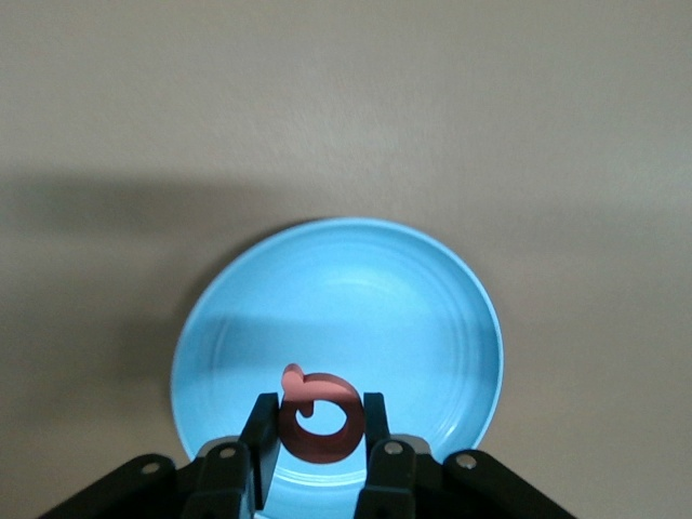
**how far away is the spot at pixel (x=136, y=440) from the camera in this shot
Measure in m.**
0.252

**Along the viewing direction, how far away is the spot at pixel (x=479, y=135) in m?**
0.258

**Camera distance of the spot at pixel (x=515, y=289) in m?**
0.284

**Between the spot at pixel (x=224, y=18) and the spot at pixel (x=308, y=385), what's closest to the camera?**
spot at pixel (x=308, y=385)

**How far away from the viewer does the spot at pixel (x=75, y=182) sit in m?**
0.219

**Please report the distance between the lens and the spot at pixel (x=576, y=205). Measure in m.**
0.281

